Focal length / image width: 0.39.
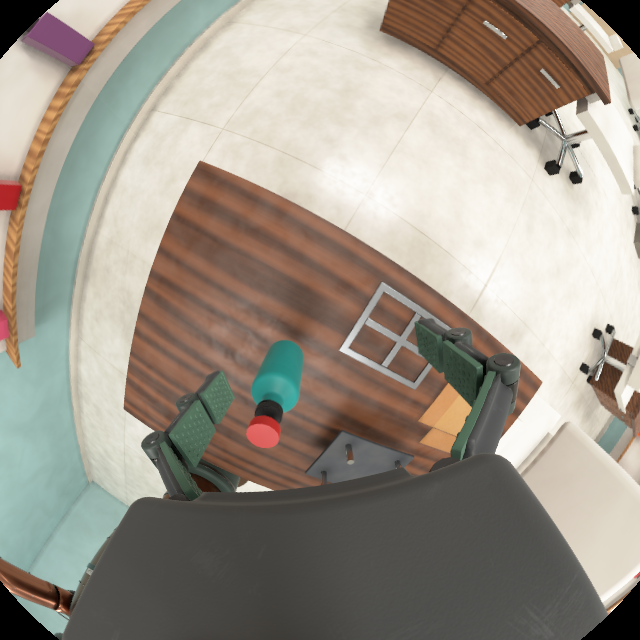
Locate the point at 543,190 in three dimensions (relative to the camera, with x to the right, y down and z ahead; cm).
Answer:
(141.8, -82.1, 96.6)

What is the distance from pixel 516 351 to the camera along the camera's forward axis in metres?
1.253

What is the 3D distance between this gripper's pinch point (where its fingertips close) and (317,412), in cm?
34.1

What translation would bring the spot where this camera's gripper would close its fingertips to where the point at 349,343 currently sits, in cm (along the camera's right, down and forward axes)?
(5.1, 1.1, 25.8)

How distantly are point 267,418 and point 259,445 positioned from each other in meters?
0.029

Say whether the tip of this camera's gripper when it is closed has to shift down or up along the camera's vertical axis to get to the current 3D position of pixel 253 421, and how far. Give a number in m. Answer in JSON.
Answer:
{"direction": "down", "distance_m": 0.060}

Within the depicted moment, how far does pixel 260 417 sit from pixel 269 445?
2.8 cm

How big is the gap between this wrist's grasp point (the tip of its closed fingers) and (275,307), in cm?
26.2

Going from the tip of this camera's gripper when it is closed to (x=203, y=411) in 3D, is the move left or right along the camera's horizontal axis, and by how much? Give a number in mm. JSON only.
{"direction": "left", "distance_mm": 69}

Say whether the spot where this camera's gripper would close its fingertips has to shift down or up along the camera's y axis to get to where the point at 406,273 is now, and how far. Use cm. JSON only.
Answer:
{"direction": "up", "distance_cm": 10.8}

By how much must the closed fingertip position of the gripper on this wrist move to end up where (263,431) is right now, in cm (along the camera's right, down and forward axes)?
(-4.9, 6.8, 3.1)

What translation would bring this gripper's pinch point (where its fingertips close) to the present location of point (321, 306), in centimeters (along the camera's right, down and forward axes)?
(0.3, -5.2, 24.6)

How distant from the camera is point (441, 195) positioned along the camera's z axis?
1.020 m

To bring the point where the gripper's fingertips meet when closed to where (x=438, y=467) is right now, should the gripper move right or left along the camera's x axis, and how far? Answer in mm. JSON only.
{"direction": "right", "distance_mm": 27}

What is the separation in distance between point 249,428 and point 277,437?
2.6cm

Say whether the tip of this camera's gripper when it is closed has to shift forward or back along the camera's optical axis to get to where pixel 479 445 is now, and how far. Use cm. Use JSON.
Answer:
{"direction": "back", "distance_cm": 10.9}

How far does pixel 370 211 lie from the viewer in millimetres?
1050

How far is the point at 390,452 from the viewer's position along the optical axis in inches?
16.64

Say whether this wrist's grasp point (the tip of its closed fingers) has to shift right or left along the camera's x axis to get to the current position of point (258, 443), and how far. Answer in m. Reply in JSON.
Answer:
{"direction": "left", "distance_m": 0.056}

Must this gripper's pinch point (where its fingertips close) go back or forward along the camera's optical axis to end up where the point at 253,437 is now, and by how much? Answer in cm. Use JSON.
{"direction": "forward", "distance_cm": 3.4}
